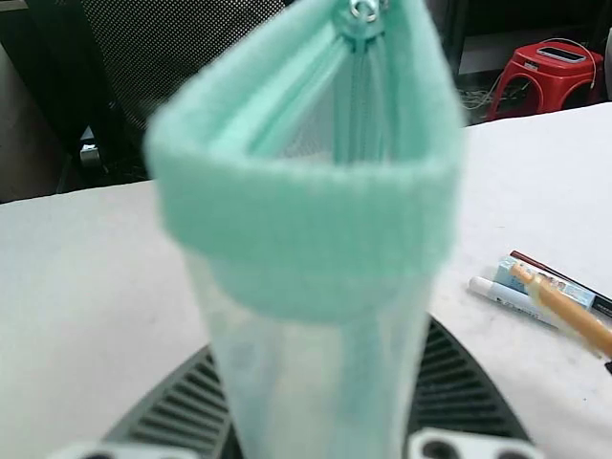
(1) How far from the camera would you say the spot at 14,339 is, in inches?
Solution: Its depth is about 11 in.
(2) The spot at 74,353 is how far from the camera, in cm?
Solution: Roughly 28 cm.
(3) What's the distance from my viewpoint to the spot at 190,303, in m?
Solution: About 0.30 m from the camera.
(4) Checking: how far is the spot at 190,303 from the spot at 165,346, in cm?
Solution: 3 cm
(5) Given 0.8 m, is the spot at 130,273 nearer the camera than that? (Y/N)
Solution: Y
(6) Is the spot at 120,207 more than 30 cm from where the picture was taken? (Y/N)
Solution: Y
